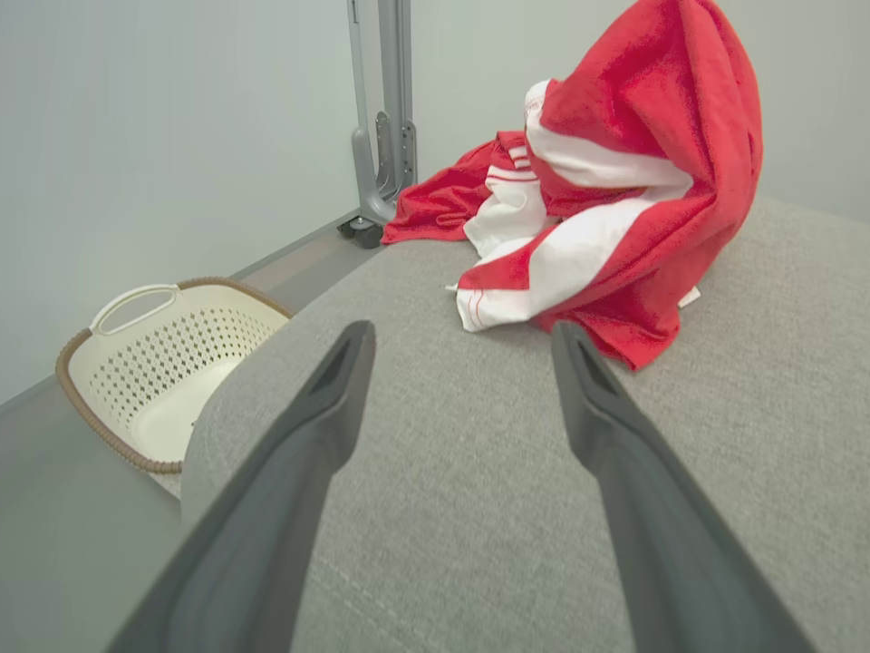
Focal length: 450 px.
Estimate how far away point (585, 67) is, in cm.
22.0
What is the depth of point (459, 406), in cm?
21.8
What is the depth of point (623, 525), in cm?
7.3
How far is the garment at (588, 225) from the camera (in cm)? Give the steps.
Real span ≈ 18.6 cm
Opposite edges: (464, 328), (756, 89)
Apparent span = √((756 - 464)² + (328 - 89)²) = 377 px
Depth = focal length · real span / apparent span = 450 · 18.6 / 377 = 22.2 cm
